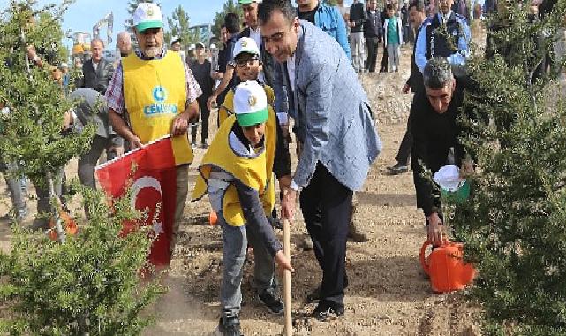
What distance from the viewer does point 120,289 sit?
10.9 feet

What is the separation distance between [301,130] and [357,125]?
0.38m

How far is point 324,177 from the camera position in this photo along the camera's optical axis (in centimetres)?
459

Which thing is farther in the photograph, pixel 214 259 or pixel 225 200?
pixel 214 259

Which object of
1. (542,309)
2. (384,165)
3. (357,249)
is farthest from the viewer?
(384,165)

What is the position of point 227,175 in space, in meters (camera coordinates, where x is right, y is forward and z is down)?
(-0.34, 4.17, 0.05)

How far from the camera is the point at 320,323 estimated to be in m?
4.59

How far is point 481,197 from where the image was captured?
10.4ft

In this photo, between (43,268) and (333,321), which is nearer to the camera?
(43,268)

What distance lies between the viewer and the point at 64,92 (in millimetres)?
3914

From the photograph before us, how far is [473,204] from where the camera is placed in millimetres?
3191

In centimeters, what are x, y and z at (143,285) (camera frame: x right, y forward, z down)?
(-106, 517, 89)

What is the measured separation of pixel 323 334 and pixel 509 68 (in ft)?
6.75

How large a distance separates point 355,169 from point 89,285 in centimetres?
192

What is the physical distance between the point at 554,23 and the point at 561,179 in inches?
61.7

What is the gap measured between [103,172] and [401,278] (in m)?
2.41

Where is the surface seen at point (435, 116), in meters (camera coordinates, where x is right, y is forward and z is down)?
(1.10, 4.88, -0.37)

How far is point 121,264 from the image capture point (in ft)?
10.8

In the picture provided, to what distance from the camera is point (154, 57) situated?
17.2ft

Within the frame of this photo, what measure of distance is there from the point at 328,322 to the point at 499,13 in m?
2.27

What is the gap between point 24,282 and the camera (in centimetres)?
316

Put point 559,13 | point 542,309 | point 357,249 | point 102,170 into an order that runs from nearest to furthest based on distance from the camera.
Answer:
point 542,309 < point 559,13 < point 102,170 < point 357,249

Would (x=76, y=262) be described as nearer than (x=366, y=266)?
Yes
